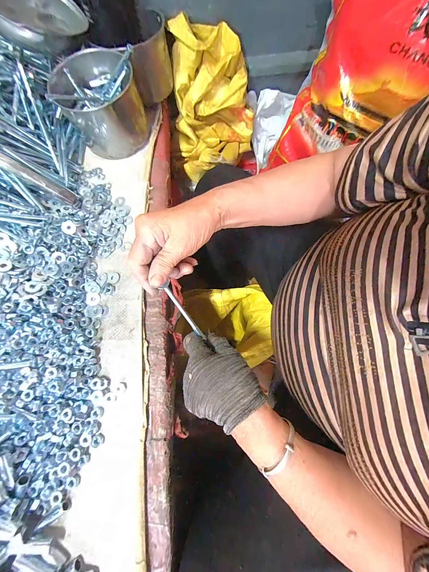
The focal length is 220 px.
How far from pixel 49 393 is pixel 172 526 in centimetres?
21.9

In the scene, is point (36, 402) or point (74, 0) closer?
point (36, 402)

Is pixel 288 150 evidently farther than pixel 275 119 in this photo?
No

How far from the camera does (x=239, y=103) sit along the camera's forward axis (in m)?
0.457

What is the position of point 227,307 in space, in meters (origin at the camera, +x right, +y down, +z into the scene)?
(0.032, 0.052, 0.518)

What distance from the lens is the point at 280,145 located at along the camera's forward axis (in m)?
0.482

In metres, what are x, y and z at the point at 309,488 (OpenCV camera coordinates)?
(0.098, 0.207, 0.220)

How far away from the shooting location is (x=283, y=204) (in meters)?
0.292

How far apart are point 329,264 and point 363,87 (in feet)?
1.014

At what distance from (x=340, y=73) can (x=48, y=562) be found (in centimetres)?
74.8

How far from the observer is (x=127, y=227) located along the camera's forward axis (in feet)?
1.208

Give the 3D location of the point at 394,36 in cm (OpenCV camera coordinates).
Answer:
(24.0, -33.2, 28.6)

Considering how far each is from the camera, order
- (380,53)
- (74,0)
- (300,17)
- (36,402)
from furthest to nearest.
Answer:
(300,17) > (74,0) > (380,53) > (36,402)

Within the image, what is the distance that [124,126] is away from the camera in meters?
0.378

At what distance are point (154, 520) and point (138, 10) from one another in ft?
2.518

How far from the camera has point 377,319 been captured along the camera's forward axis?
186 millimetres

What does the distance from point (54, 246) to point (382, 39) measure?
0.548 metres

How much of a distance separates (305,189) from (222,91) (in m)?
0.334

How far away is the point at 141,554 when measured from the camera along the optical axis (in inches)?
9.36

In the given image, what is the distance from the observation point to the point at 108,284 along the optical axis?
33.9 centimetres

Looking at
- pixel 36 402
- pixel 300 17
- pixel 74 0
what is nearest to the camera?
pixel 36 402

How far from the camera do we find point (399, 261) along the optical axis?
0.590 ft

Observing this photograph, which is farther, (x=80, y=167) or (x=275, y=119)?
(x=275, y=119)
